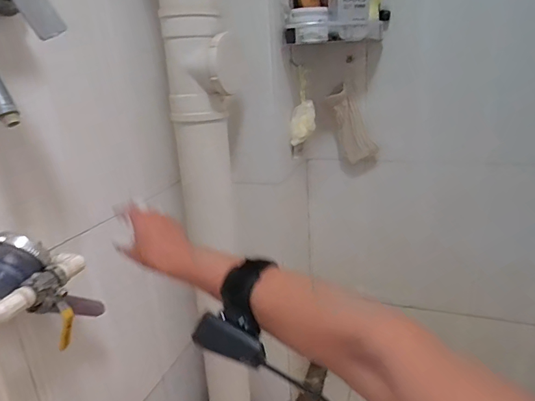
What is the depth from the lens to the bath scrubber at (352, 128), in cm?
113.3
